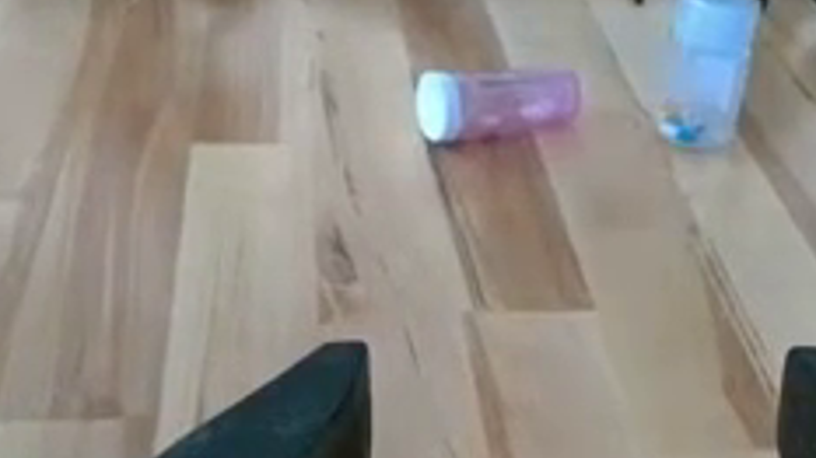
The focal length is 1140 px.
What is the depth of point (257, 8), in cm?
52.7
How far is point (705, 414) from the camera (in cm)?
32.9
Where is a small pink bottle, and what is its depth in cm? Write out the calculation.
Location: (474, 106)
Opposite edges: (418, 106), (579, 106)
Size in the image = 579 - 418 = 161 px
Physical size ≈ 6.6 cm
Depth = focal length * physical size / size in the image = 1140 * 6.6 / 161 = 46.7 cm
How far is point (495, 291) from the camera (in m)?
0.37
